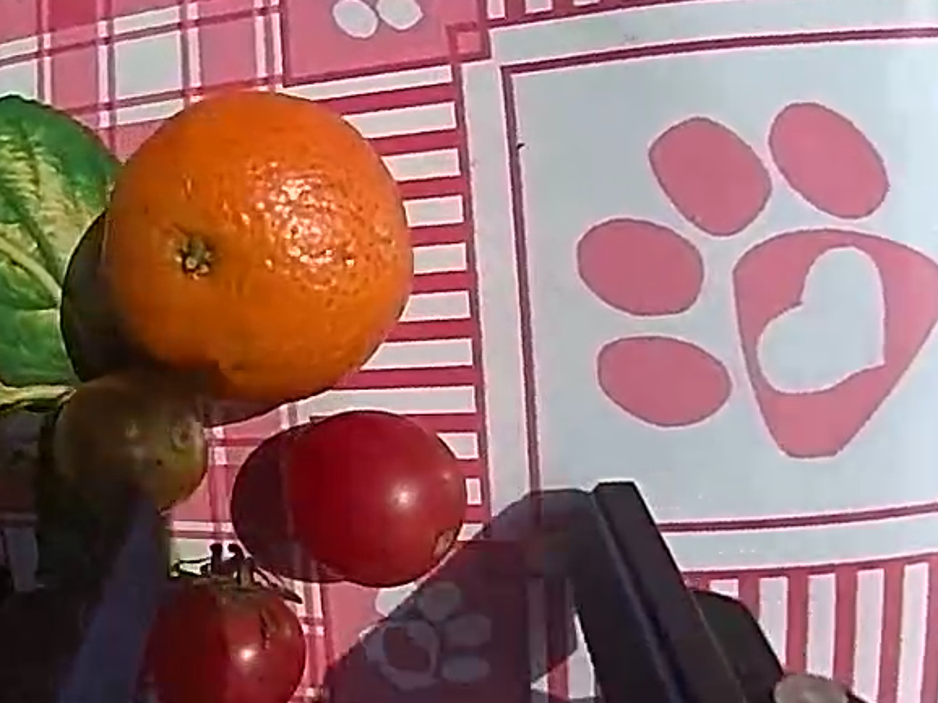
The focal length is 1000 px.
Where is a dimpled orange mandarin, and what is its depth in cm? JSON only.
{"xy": [258, 242], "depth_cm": 11.0}
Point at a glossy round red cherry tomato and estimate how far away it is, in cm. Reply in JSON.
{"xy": [226, 653], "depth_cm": 12.7}
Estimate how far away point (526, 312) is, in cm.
13.1
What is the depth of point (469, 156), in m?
0.13
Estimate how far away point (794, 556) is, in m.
0.12
